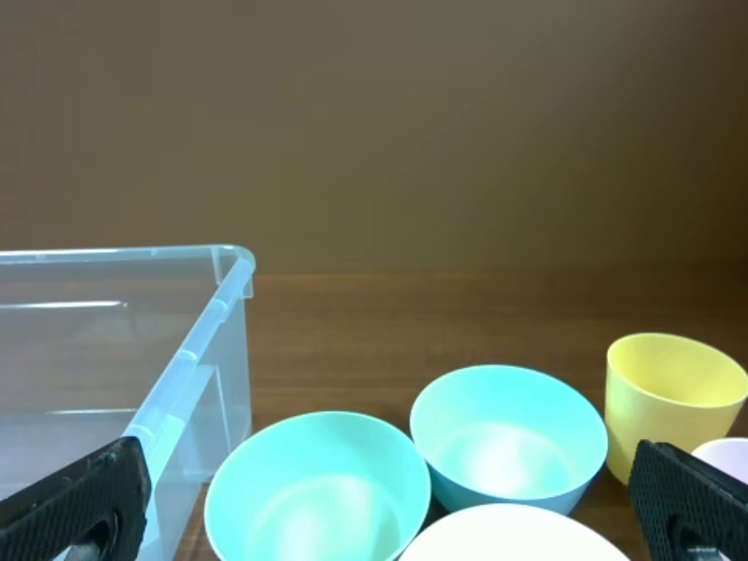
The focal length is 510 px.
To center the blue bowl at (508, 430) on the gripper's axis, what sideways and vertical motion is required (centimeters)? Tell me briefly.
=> It's 7.6 cm right and 18.3 cm down.
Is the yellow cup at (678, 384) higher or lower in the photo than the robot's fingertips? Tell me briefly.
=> The yellow cup at (678, 384) is higher in the photo.
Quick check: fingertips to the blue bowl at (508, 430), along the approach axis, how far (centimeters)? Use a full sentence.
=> To be level with the blue bowl at (508, 430), the gripper must still advance 21.8 cm.
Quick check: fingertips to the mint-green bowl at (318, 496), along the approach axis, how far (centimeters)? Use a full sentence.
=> To be level with the mint-green bowl at (318, 496), the gripper must still advance 16.0 cm.
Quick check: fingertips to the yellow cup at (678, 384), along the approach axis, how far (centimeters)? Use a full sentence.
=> To be level with the yellow cup at (678, 384), the gripper must still advance 20.7 cm.
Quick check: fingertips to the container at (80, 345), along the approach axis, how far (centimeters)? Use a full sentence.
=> To be level with the container at (80, 345), the gripper must still advance 23.8 cm.
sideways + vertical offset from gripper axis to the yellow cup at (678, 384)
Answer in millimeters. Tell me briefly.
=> Move 184 mm right and 133 mm down.
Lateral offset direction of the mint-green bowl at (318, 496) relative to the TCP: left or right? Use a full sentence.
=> To grasp the mint-green bowl at (318, 496), the jaws have to slide left.
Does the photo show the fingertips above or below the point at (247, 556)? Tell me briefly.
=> In the photo, the fingertips are above the point at (247, 556).
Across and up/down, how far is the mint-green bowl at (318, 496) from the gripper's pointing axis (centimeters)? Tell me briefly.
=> You'd move 5.4 cm left and 18.5 cm down.
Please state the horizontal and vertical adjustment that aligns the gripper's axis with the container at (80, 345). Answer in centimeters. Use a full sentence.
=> It's 23.6 cm left and 12.4 cm down in the gripper's frame.
